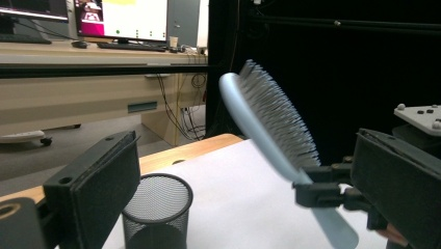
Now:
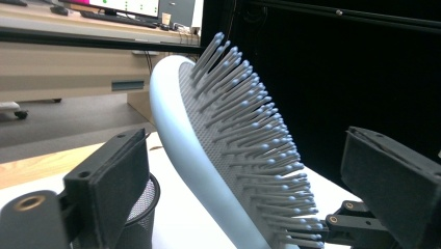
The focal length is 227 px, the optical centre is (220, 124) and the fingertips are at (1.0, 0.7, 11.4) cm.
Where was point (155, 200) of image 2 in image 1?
[189, 203]
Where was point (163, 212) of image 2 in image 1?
[199, 213]
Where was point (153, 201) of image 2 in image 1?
[187, 204]
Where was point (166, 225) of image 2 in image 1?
[203, 226]
